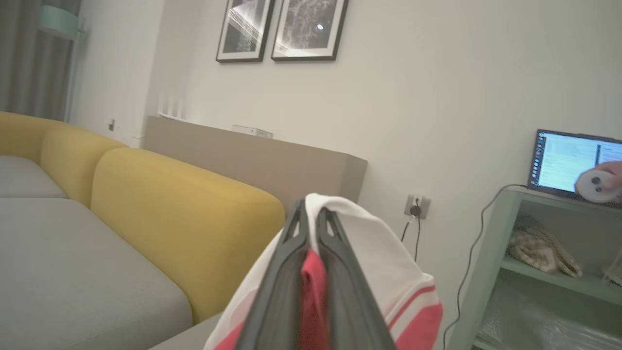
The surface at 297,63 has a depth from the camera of 1343 millimetres.
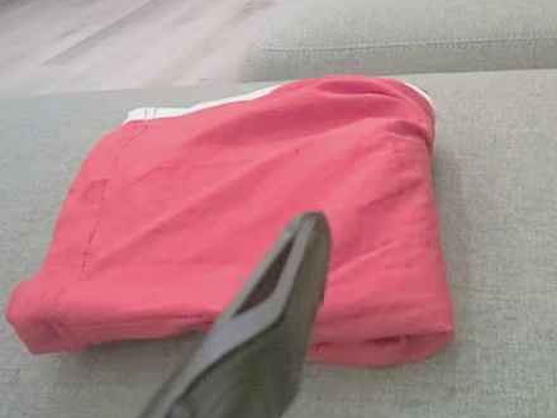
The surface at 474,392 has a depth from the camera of 204 millimetres.
